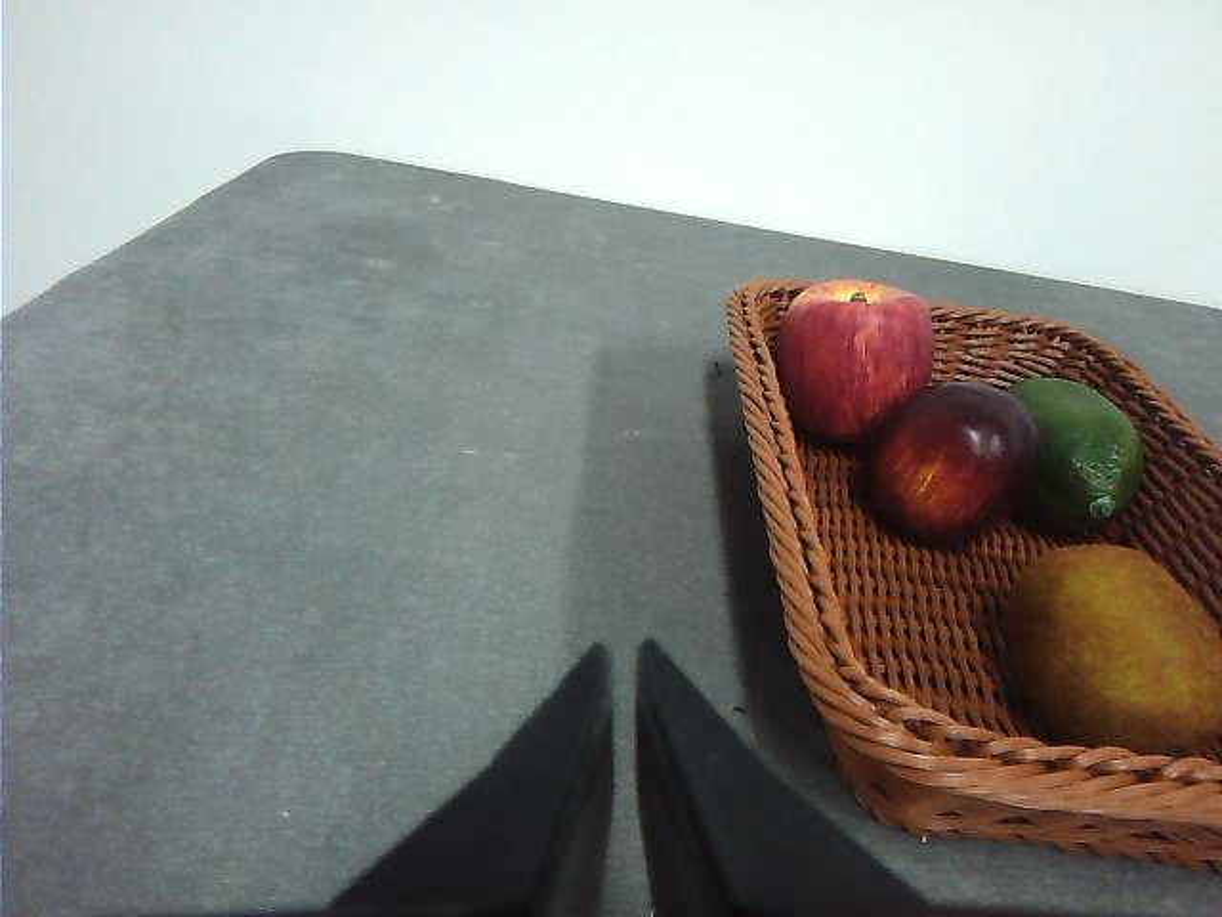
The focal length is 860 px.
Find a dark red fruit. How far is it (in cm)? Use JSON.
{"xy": [951, 455], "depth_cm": 32.1}
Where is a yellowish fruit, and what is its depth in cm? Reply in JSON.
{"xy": [1114, 644], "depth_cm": 24.5}
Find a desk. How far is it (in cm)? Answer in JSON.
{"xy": [344, 478], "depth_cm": 34.1}
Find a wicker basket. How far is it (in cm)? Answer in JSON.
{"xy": [823, 572], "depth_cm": 23.6}
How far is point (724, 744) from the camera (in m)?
0.092
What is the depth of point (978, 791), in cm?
19.2
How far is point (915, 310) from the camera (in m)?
0.379
